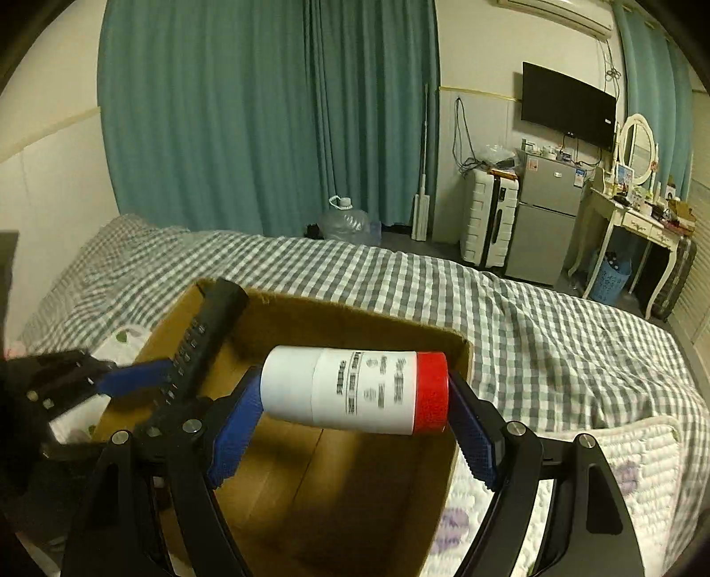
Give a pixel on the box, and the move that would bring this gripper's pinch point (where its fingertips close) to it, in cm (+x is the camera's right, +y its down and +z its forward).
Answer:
[355, 488], offset (0.0, 11.6, 5.1)

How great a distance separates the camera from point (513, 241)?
1423mm

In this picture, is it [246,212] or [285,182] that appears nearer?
[246,212]

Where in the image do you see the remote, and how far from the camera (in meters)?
(204, 337), 0.131 meters

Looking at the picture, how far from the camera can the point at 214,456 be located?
0.061 meters

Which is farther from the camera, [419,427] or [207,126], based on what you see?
[207,126]

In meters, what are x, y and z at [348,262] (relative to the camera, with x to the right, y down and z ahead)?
(-0.009, -0.052, 0.394)

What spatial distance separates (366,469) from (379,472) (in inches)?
0.44

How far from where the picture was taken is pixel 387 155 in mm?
1805

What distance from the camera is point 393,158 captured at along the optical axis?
1.824 m

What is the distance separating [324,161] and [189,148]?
48.10 inches

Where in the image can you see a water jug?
[346, 222]

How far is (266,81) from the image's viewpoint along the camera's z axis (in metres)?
1.174

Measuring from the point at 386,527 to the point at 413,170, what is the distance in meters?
2.070

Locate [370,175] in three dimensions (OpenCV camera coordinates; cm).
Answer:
(12.3, -94.4, 195.7)

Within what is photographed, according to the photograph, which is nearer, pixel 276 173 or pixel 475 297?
pixel 475 297

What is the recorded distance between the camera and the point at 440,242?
2030 millimetres

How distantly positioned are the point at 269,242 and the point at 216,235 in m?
0.139

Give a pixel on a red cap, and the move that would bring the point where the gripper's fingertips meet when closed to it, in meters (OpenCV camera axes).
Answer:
(432, 393), offset (0.027, -0.002, -0.036)

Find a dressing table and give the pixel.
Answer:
[630, 222]

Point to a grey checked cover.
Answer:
(510, 320)

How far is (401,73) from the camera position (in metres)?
1.431

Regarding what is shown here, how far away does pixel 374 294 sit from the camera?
334 millimetres
